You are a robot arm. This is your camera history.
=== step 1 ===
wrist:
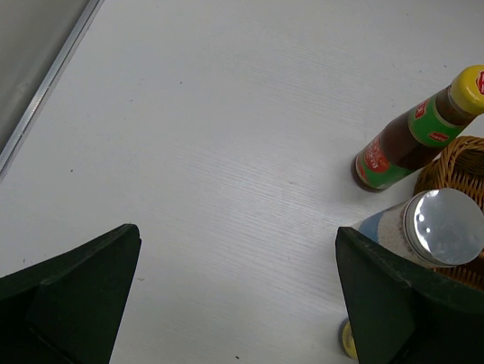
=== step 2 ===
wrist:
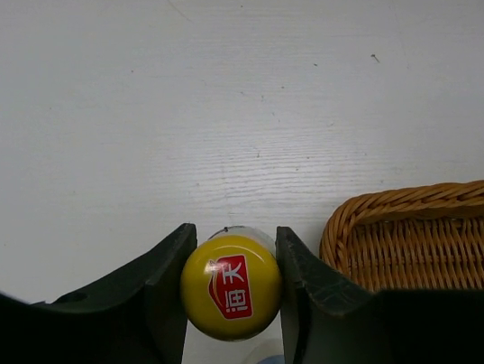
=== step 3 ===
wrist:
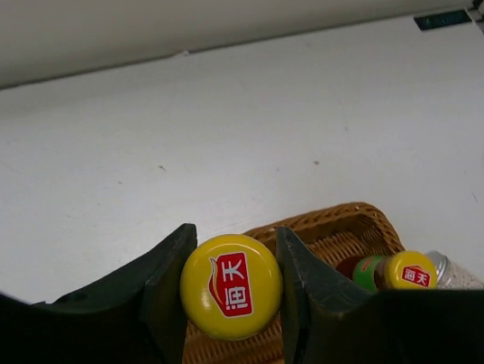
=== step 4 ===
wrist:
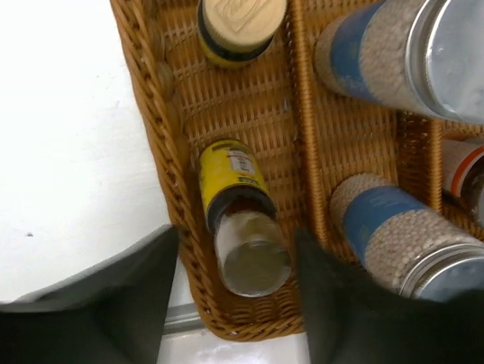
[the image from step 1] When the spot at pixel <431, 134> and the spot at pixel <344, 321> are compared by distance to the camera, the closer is the spot at pixel <431, 134>.
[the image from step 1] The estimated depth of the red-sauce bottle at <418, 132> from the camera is 11.4 inches.
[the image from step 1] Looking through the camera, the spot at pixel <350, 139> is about 16.9 inches away.
